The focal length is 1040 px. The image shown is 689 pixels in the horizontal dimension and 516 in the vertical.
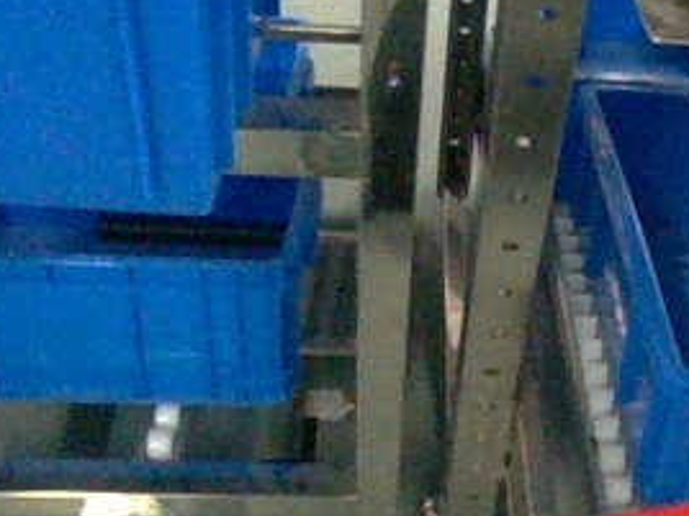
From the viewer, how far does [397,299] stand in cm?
77.0

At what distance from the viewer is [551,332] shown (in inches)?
38.43

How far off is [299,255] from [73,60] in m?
0.503

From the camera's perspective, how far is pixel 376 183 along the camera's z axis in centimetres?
70.7

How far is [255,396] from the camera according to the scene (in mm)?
997

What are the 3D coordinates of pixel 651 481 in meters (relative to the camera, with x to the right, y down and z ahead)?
(0.238, 0.175, 0.780)

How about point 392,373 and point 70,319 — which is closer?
point 392,373

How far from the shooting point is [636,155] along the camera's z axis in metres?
1.081

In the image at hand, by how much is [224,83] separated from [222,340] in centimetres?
43.7

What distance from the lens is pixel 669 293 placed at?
1.028 meters

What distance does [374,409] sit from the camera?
860mm

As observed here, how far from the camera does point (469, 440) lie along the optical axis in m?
0.917

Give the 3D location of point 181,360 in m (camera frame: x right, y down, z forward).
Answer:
(-0.144, 0.094, 0.978)

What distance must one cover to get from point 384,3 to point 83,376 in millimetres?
511

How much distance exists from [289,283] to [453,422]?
19.3cm

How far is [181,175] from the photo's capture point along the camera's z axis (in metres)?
0.560

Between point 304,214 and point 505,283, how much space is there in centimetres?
28.5

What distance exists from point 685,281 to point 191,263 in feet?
1.634

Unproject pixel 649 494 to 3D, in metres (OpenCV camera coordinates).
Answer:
(0.238, 0.186, 0.786)
